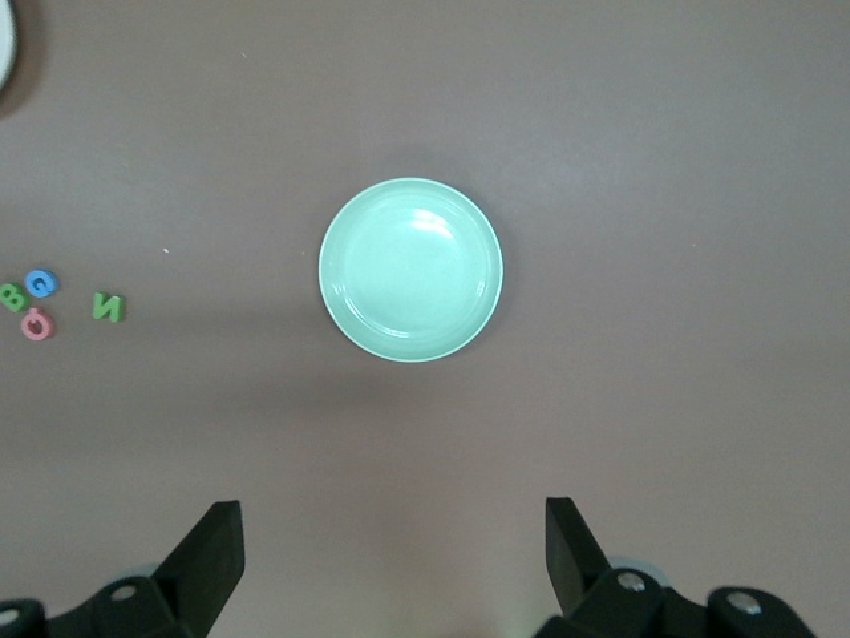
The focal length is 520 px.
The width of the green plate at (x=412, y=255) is 19.8 centimeters.
